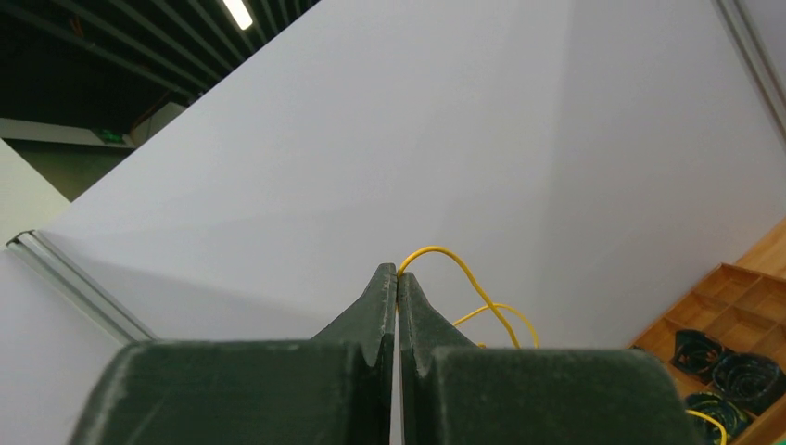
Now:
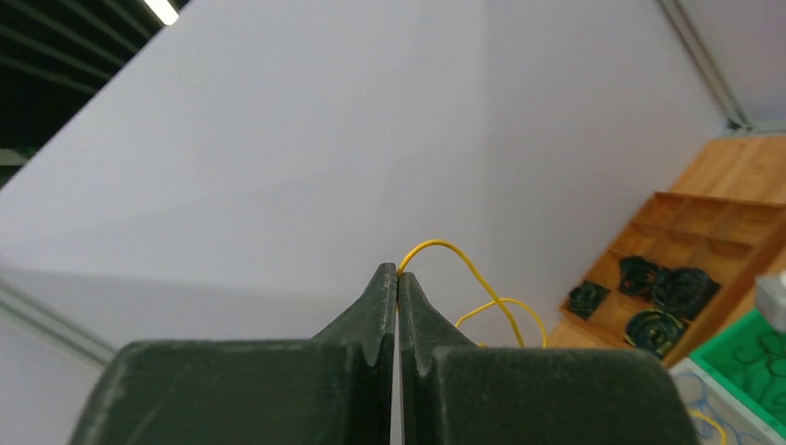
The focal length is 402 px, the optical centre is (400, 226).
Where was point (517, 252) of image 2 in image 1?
[566, 306]
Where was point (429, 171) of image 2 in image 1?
[489, 213]
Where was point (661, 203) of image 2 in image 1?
[727, 276]
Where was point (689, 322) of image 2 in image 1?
[753, 416]
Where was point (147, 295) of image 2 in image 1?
[203, 298]
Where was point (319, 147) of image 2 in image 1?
[385, 178]
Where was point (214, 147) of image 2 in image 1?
[286, 167]
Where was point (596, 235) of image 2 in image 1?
[651, 299]
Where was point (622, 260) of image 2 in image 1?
[678, 332]
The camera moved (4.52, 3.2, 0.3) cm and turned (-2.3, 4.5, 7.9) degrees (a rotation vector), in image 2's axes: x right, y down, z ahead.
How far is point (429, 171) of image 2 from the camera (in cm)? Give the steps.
Same point in image 1: (489, 213)
Lens distortion: small
With the camera's turn undone = (489, 213) rotated by (2.3, -4.5, -7.9) degrees = (453, 187)
Shift in x = 453 - 429 = 24 px
Pixels from centre = 453 - 400 = 53 px
Depth = (focal length * move right - pixels from centre * move ahead) / shift = (402 * 4.52 - 53 * 0.3) / 24 = (1817.04 - 15.9) / 24 = 1801.14 / 24 = 75.0 cm
